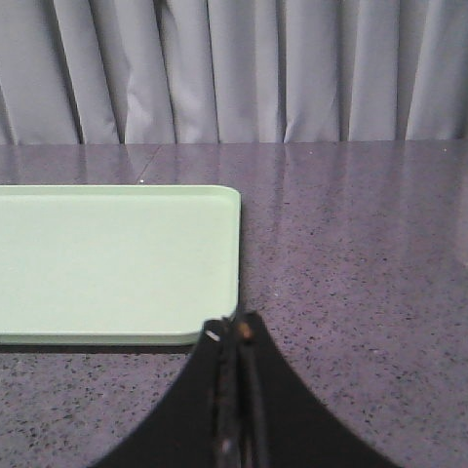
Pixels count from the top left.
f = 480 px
end effector advance needed to reach the rectangular light green tray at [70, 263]	0.24 m
the rectangular light green tray side-to-side offset from the gripper axis	Left 0.12 m
